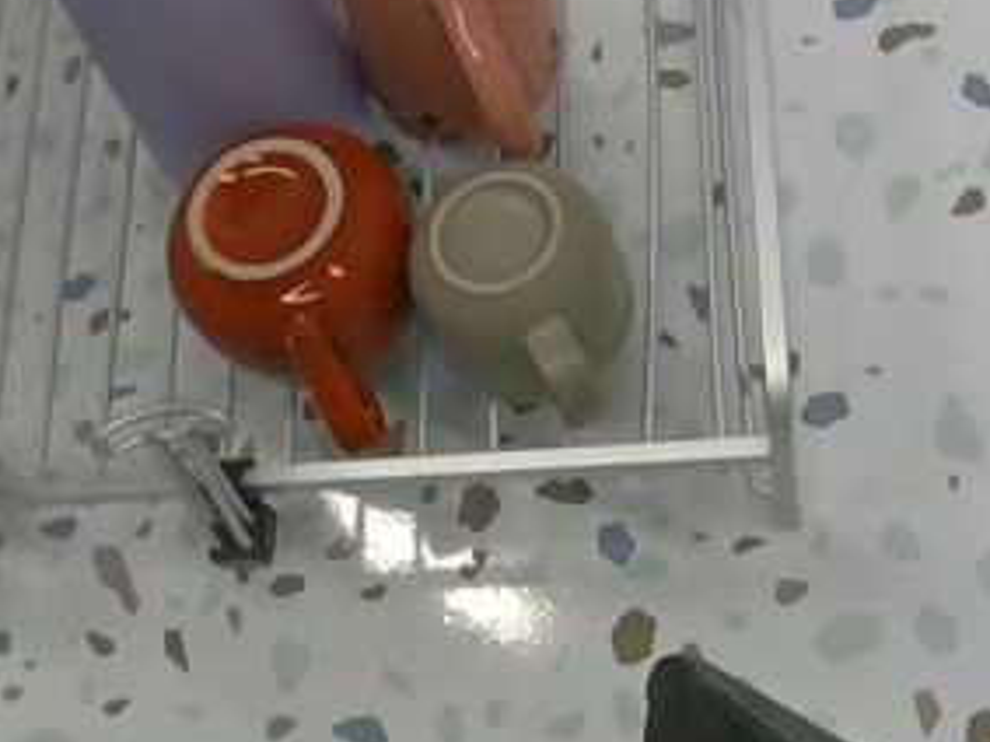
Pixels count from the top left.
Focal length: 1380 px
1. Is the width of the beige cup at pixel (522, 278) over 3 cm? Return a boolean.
true
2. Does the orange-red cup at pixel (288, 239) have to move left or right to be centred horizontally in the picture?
right
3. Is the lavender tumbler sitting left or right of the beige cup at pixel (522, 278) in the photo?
left
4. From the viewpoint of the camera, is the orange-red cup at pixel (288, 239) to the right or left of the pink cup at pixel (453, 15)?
left
